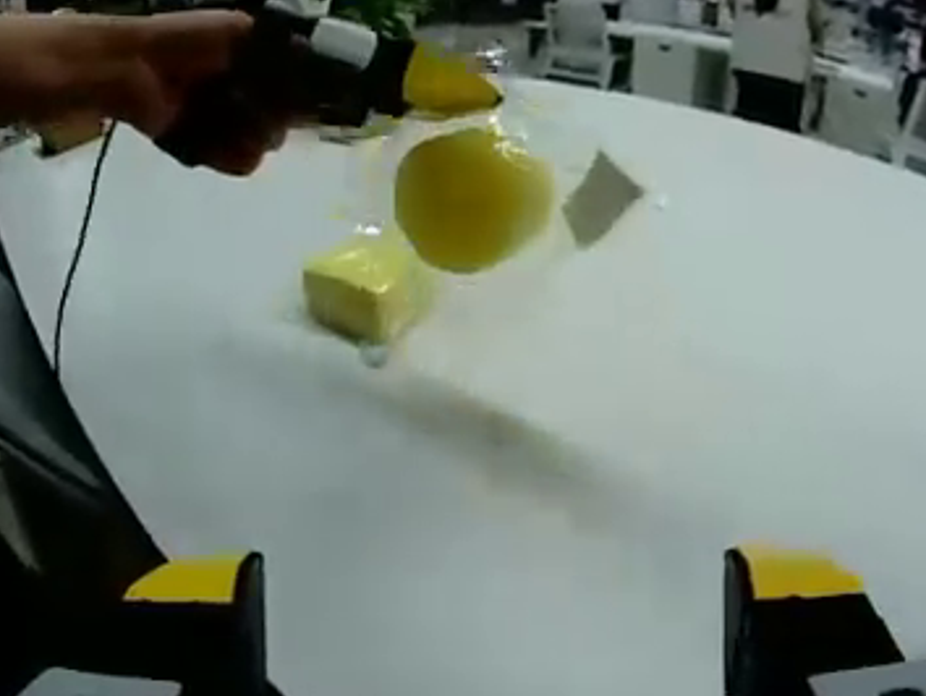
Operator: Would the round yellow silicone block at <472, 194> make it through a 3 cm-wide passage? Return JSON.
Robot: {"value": false}
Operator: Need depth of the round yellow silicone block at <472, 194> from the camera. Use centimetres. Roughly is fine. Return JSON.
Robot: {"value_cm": 26}
